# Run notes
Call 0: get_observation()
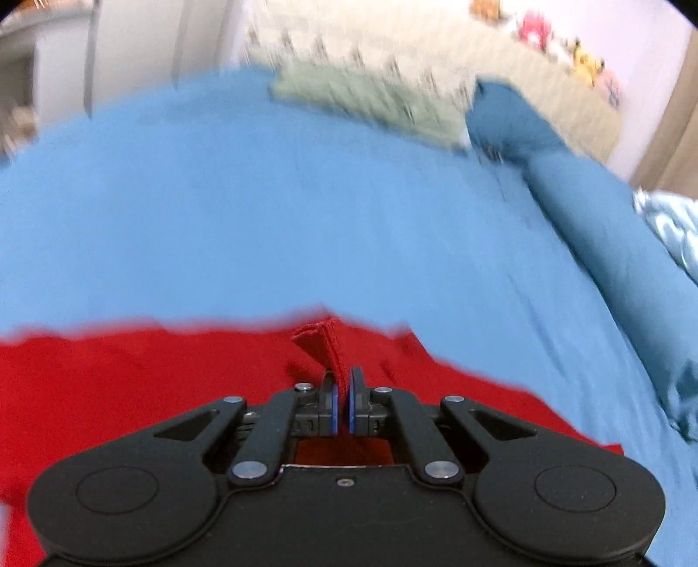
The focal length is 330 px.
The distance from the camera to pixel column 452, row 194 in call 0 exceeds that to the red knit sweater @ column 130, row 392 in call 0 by 41.6 cm.
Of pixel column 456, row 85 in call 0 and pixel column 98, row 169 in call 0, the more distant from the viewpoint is pixel column 456, row 85 in call 0.
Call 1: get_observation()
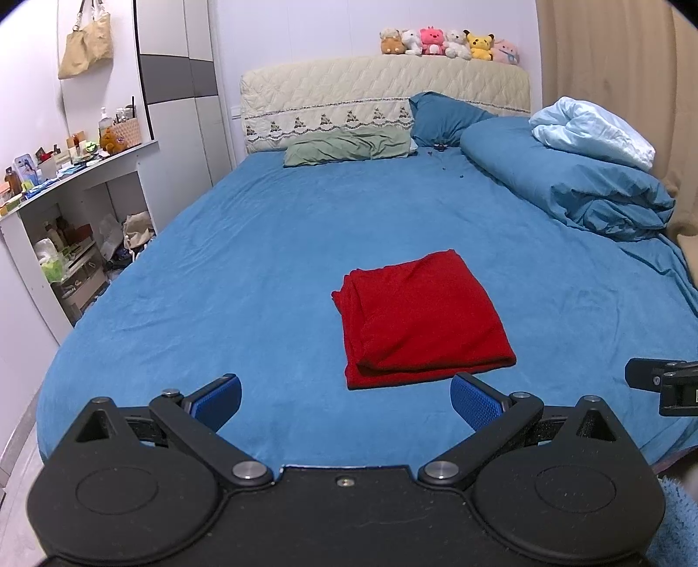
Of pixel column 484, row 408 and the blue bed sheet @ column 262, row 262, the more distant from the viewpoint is the blue bed sheet @ column 262, row 262.
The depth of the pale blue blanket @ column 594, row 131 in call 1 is 59.8 cm.
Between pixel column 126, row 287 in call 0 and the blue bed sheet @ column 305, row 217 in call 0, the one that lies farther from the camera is the blue bed sheet @ column 305, row 217 in call 0.
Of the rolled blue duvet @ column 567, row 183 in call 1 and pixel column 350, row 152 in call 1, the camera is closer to the rolled blue duvet @ column 567, row 183 in call 1.
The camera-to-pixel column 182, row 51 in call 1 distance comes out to 112.8 cm.
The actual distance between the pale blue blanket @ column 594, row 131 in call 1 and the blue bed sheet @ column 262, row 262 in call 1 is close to 94.1 cm.
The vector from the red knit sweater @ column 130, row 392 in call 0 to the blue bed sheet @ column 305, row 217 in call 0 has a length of 27.8 cm.
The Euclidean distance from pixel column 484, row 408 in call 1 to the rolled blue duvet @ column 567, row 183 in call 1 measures 82.8 cm.
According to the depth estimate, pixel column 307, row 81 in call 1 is 154.5 cm from the camera.
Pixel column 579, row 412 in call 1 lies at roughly 7.6 cm from the camera.
